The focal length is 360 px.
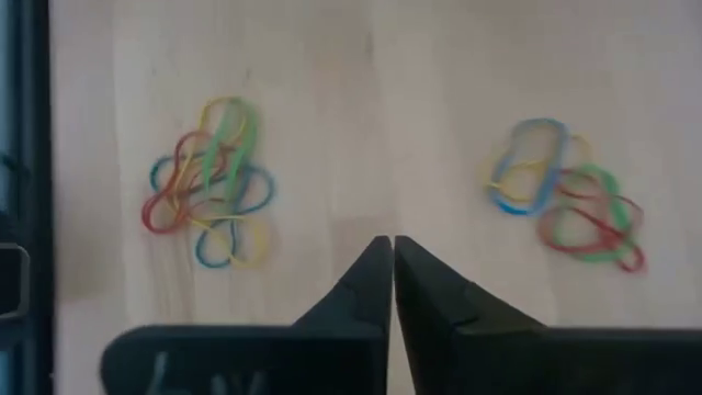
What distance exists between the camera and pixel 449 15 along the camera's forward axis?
256 millimetres

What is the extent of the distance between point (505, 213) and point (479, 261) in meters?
0.037

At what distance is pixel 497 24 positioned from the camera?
10.09 inches

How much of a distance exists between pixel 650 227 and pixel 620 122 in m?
0.075

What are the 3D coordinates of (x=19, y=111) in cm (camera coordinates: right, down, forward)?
(-22.4, -5.8, 24.2)

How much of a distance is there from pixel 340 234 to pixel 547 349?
0.662ft

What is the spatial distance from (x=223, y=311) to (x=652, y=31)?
0.359 metres

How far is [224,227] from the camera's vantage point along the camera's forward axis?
0.767ft

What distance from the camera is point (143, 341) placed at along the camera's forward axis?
0.034m

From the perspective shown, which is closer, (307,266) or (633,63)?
(307,266)

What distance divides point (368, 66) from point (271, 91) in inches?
2.74

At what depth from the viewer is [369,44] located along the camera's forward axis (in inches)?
9.93

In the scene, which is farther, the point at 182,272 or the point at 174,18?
the point at 174,18

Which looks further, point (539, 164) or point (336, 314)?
point (539, 164)

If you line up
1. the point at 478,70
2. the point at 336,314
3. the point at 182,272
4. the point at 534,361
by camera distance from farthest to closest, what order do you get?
the point at 478,70
the point at 182,272
the point at 336,314
the point at 534,361

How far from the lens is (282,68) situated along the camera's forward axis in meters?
0.249

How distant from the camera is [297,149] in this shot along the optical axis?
0.241 m

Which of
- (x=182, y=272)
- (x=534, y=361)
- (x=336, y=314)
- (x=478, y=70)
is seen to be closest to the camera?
(x=534, y=361)

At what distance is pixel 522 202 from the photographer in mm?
239

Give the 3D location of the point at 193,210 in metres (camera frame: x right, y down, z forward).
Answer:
(-0.102, 0.009, 0.235)

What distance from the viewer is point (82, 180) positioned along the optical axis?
23.7 centimetres

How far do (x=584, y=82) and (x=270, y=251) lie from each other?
24.8 centimetres

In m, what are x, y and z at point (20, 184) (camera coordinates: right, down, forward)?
(-0.218, -0.008, 0.235)
